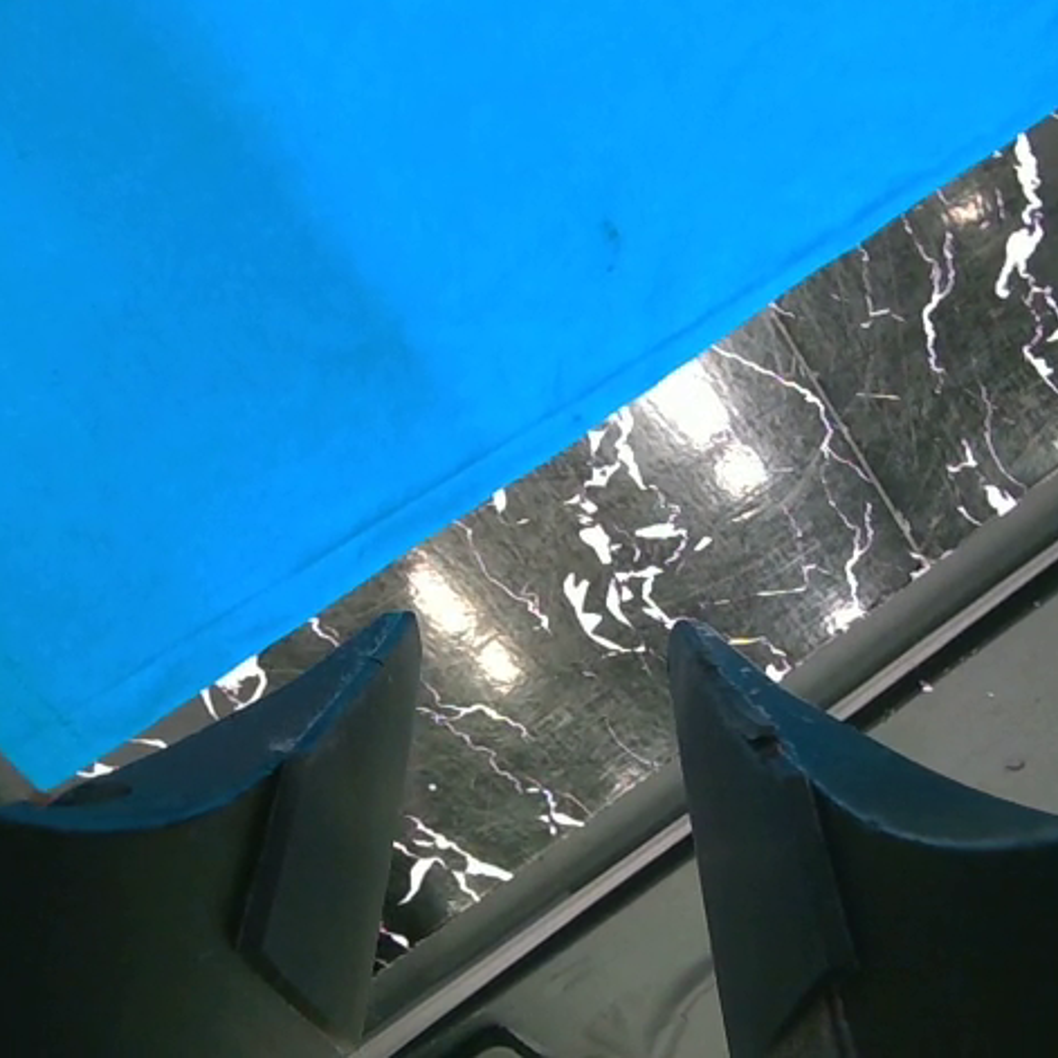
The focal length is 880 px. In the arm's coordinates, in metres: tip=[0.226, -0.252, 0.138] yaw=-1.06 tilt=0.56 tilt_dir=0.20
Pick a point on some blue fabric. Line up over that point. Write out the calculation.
Blue fabric: pixel (227, 277)
Going straight down, the gripper lands at: (468, 453)
Offset right in the image ≈ -0.065 m
Offset up in the image ≈ 0.052 m
Image right, in the arm's axes = (cos(yaw), sin(yaw)) = (cos(-1.06), sin(-1.06)) = (0.489, -0.872)
Image up, in the arm's axes = (-sin(yaw), cos(yaw)) = (0.872, 0.489)
Move = offset right · image right + offset up · image up = -0.065 · (0.489, -0.872) + 0.052 · (0.872, 0.489) = (0.014, 0.082) m
Goal = tip + move = (0.226, -0.252) + (0.014, 0.082) = (0.240, -0.170) m
Length of the move = √(0.014² + 0.082²) = 0.083 m
Lined up to begin with (within 0.02 m)? 0.083 ≥ 0.02, so no
